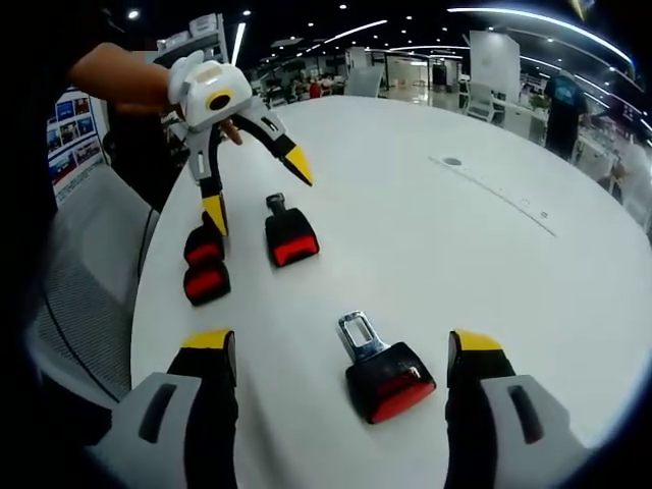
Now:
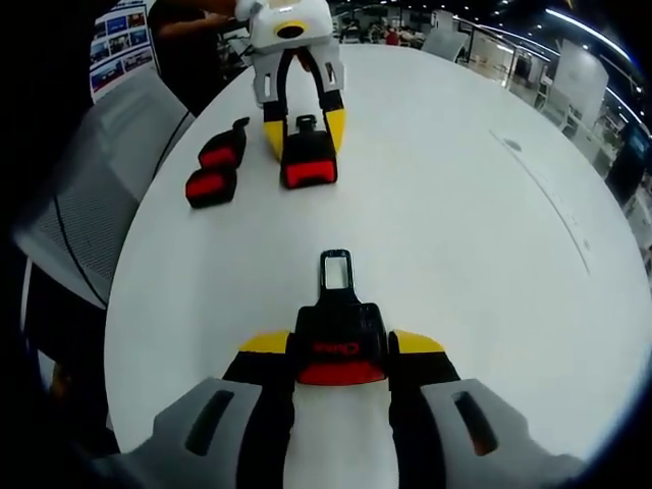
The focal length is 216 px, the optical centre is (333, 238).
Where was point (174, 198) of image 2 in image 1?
[168, 299]
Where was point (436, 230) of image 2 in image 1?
[418, 264]
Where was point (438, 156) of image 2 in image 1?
[396, 198]
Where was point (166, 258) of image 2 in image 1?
hidden
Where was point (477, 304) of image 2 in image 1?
[473, 306]
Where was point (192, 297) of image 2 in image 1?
hidden
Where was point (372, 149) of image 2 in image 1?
[339, 211]
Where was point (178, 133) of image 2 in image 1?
[147, 230]
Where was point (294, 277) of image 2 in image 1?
[319, 344]
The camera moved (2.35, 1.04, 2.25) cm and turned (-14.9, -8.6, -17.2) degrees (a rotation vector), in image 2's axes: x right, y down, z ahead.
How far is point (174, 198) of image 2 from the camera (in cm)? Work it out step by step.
Same point in image 1: (168, 299)
Lens distortion: too large to triangulate
Estimated depth ~ 21.7 cm
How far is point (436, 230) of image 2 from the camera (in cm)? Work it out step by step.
Same point in image 1: (418, 264)
Lens distortion: too large to triangulate
Estimated depth ~ 17.1 cm
